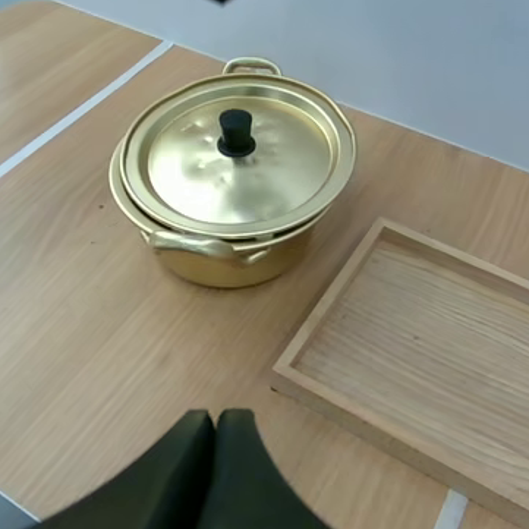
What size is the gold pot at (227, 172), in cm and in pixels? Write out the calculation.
Physical size ≈ 17.6 cm
Edge pixels: (170, 268), (285, 77)
Size in pixels = √((285 - 170)² + (268 - 77)²) = 223 px
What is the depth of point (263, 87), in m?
0.444
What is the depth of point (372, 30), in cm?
50.1
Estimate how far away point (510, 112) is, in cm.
48.7
